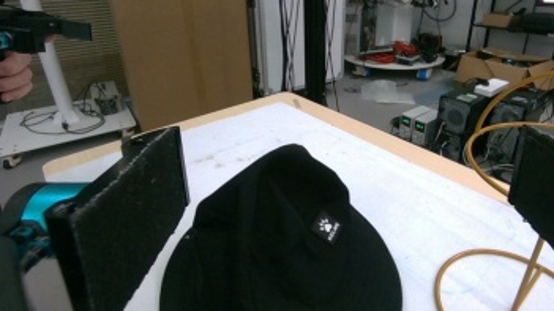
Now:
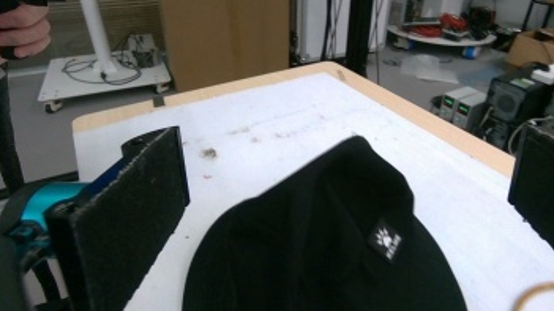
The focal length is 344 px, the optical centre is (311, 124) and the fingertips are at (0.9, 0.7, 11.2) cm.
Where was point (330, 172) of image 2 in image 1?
[271, 170]
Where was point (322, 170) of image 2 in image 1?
[263, 167]
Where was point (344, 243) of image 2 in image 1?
[287, 225]
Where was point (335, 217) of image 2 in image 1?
[278, 205]
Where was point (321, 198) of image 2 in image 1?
[265, 190]
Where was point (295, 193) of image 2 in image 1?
[242, 185]
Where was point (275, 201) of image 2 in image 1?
[226, 193]
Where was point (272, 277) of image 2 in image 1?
[230, 253]
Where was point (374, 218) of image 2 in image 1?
[316, 210]
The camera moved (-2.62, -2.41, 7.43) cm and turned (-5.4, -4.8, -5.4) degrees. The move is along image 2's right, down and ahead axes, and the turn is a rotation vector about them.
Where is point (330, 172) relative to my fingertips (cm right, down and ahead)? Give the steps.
Match in image 1: (271, 170)
Lens distortion: small
Corrected for the turn = (271, 170) rotated by (5.4, 4.8, 5.4) degrees = (298, 135)
Shift in y = 135 − 172 = -37 px
Pixels from centre = 135 − 124 = 11 px
Depth = (focal length × move down − pixels from centre × move ahead) / shift = (344 × (-2.41) − 11 × 7.43) / (-37) = (-829.04 − 81.73) / (-37) = -910.77 / (-37) = 24.6 cm
Right of the camera = (x − centre x) × depth / focal length = (330 − 311) × 24.6 / 344 = 1.4 cm
Down from the camera = (y − centre y) × depth / focal length = (172 − 124) × 24.6 / 344 = 3.4 cm
Offset = (right, down, depth) − fingertips = (1.4, 3.4, 24.6) − (0.9, 0.7, 11.2) = (0.5, 2.7, 13.4) cm
Would the fingertips close on that exact spot? no
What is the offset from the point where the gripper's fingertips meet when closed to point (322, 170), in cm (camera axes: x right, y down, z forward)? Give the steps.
Match in image 1: (263, 167)
Lens distortion: small
Corrected for the turn = (263, 167) rotated by (5.4, 4.8, 5.4) degrees = (290, 131)
Shift in y = 131 − 170 = -39 px
Pixels from centre = 131 − 124 = 7 px
Depth = (focal length × move down − pixels from centre × move ahead) / shift = (344 × (-2.41) − 7 × 7.43) / (-39) = (-829.04 − 52.01) / (-39) = -881.05 / (-39) = 22.6 cm
Right of the camera = (x − centre x) × depth / focal length = (322 − 311) × 22.6 / 344 = 0.7 cm
Down from the camera = (y − centre y) × depth / focal length = (170 − 124) × 22.6 / 344 = 3.0 cm
Offset = (right, down, depth) − fingertips = (0.7, 3.0, 22.6) − (0.9, 0.7, 11.2) = (-0.2, 2.3, 11.4) cm
Would the fingertips close on that exact spot? no
